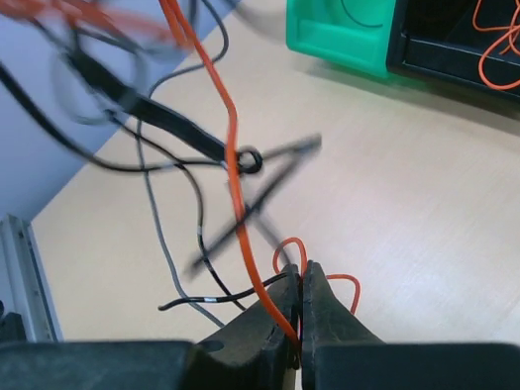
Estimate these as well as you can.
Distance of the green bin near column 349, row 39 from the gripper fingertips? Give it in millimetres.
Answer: 238
